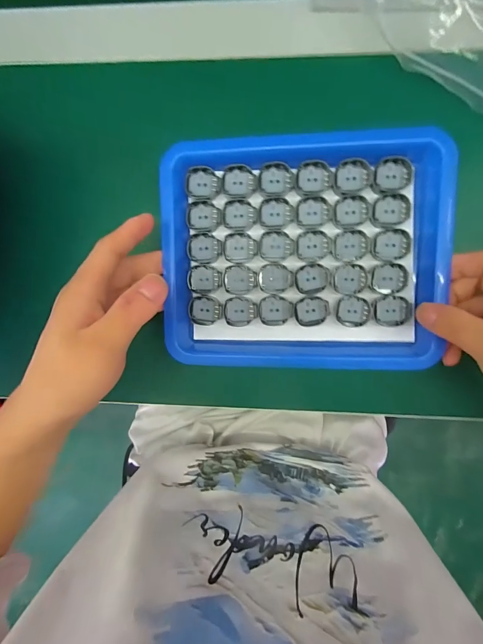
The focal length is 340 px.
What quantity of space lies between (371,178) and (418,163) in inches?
1.51

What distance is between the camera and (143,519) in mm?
262

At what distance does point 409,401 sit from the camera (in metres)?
0.342

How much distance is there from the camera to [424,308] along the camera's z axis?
0.245m

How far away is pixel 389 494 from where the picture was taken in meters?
0.331

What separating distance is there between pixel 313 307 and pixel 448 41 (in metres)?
0.218

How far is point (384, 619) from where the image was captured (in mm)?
234

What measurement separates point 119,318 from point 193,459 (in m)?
0.183

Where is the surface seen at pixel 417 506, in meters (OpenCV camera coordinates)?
(0.569, 0.593, 1.083)

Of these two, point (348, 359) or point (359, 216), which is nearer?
point (359, 216)

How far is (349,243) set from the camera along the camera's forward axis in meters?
0.268

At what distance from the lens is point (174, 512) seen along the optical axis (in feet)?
0.897

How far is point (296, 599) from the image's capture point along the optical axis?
0.233 metres

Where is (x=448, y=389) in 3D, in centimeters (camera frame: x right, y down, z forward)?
(19.4, 6.3, 31.5)

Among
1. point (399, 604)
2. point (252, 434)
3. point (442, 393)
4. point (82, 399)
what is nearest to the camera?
point (82, 399)

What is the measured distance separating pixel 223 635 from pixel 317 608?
68mm

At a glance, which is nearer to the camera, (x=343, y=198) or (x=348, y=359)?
(x=343, y=198)

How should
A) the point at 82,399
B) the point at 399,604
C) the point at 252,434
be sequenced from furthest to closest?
the point at 252,434
the point at 399,604
the point at 82,399

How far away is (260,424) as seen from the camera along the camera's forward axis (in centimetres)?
39.2

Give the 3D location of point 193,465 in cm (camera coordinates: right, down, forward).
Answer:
(-4.5, 13.4, 31.8)

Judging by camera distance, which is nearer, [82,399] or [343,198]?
[82,399]

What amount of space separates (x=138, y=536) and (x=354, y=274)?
10.17 inches

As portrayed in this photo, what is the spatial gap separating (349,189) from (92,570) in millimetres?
337
